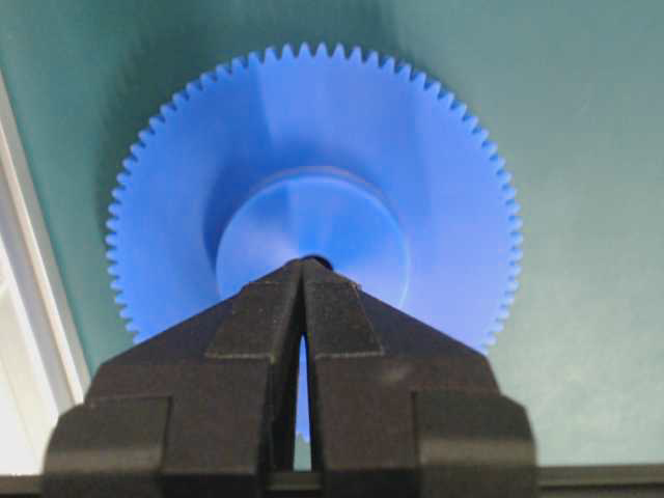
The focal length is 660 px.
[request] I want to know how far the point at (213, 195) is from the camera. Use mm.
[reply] 198 mm
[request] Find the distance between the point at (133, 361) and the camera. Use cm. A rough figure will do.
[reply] 10 cm
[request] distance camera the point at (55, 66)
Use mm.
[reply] 199 mm
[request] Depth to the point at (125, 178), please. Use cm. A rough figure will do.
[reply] 20 cm
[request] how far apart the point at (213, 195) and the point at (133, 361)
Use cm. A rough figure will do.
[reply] 11 cm
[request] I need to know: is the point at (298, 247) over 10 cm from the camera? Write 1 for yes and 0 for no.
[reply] 1
